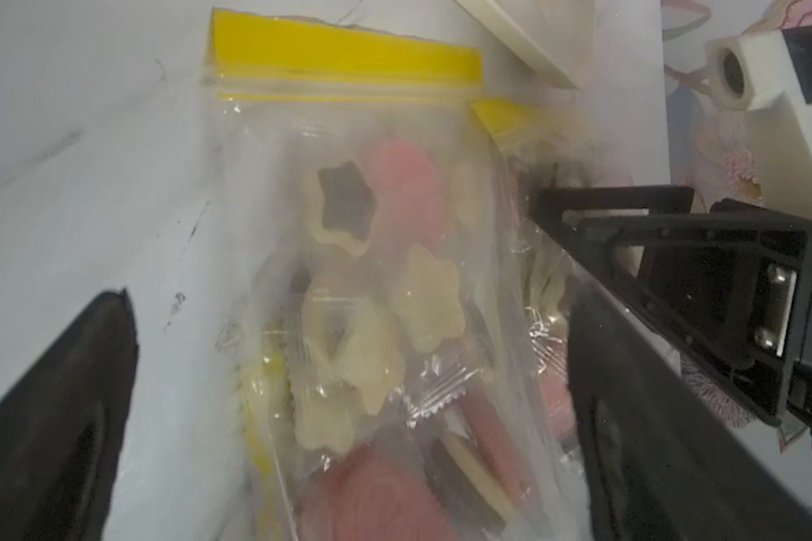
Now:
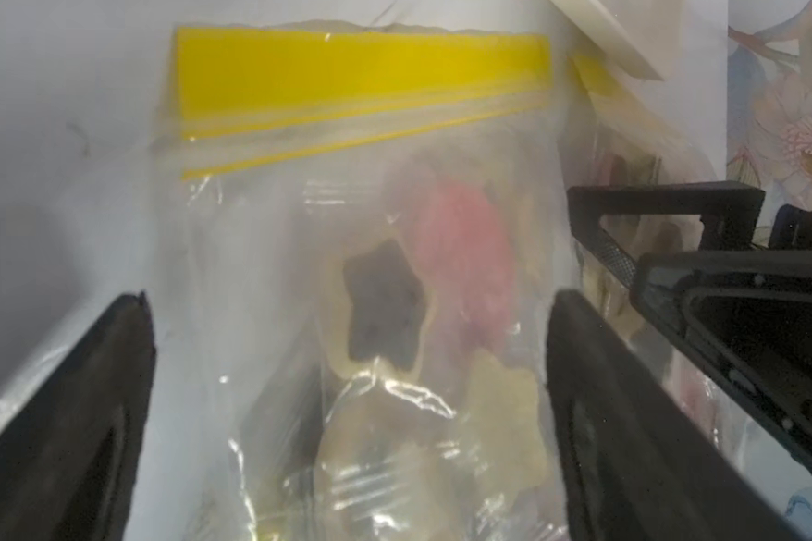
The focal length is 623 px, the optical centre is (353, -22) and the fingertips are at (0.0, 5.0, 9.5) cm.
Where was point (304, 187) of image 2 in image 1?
[294, 122]
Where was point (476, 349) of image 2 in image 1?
[414, 243]
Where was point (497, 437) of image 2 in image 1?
[429, 302]
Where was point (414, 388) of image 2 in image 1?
[368, 255]
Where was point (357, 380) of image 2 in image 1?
[329, 244]
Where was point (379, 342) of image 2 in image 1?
[343, 222]
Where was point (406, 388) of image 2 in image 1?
[362, 254]
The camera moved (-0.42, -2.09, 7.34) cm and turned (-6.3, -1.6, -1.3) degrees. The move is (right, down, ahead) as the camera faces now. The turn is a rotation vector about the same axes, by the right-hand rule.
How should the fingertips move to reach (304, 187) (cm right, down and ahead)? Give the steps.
In image 1: (294, 122)
Lens distortion: small
Corrected for the turn = (294, 122) rotated by (6.3, 1.6, 1.3) degrees = (310, 50)
Disparity in y = 50 - 187 = -137 px
Pixels from centre = 50 - (-22) = 72 px
Depth = (focal length * move down - pixels from centre * move ahead) / disparity = (623 * (-2.09) - 72 * 7.34) / (-137) = (-1302.07 - 528.48) / (-137) = -1830.55 / (-137) = 13.4 cm
Right of the camera: about -1.1 cm
Down from the camera: about 4.2 cm
Offset = (right, down, depth) - fingertips = (-1.1, 4.2, 13.4) - (0.0, 5.0, 9.5) = (-1.1, -0.8, 3.9) cm
Between the fingers? no
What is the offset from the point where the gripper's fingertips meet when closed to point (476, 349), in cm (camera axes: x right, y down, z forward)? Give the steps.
In image 1: (414, 243)
Lens distortion: small
Corrected for the turn = (414, 243) rotated by (6.3, 1.6, 1.3) degrees = (424, 167)
Disparity in y = 167 - 349 = -182 px
Pixels from centre = 167 - (-22) = 189 px
Depth = (focal length * move down - pixels from centre * move ahead) / disparity = (623 * (-2.09) - 189 * 7.34) / (-182) = (-1302.07 - 1387.26) / (-182) = -2689.33 / (-182) = 14.8 cm
Right of the camera: about 2.9 cm
Down from the camera: about 8.3 cm
Offset = (right, down, depth) - fingertips = (2.9, 8.3, 14.8) - (0.0, 5.0, 9.5) = (2.9, 3.3, 5.3) cm
Between the fingers? no
